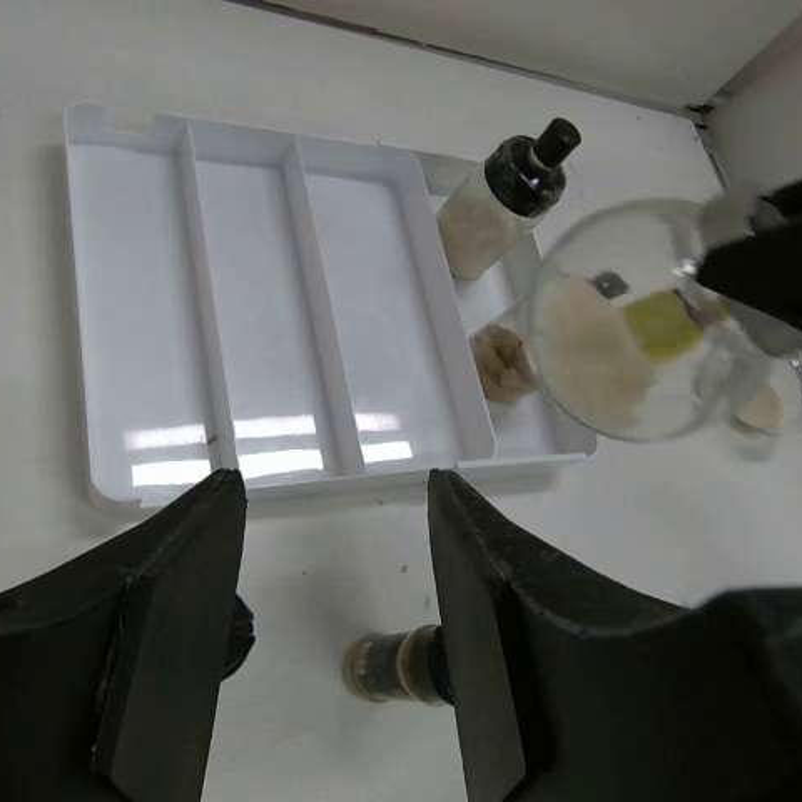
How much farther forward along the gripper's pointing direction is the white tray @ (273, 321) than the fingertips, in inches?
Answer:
~10.0 inches
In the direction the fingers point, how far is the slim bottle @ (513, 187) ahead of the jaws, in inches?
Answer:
~13.0 inches
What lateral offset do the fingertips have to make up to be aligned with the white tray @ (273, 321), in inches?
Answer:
2.1 inches left
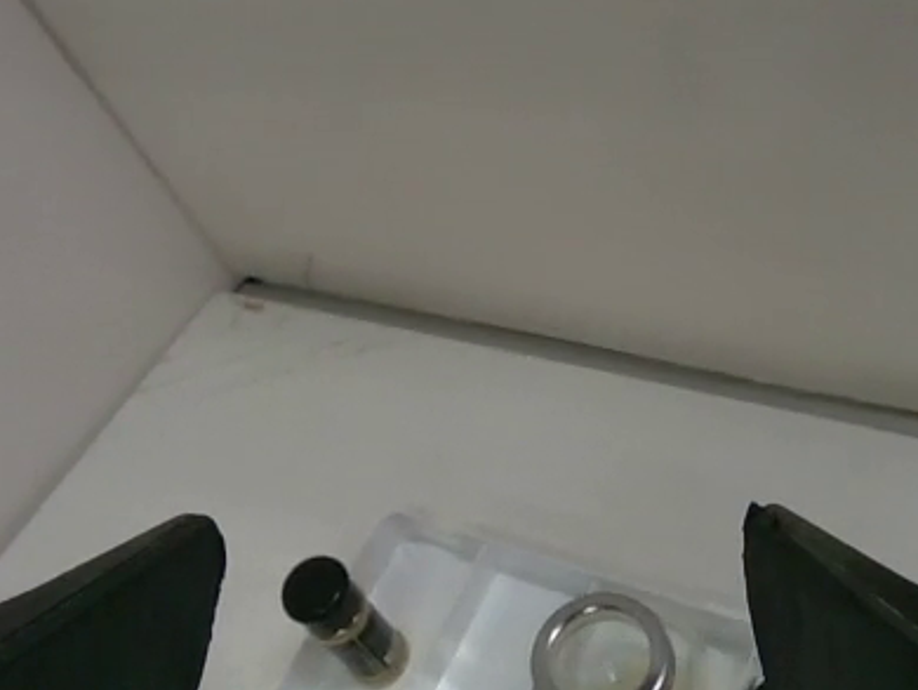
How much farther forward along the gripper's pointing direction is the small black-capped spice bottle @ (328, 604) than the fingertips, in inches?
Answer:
~6.5 inches
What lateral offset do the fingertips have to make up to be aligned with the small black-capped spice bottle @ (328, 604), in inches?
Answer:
3.7 inches left
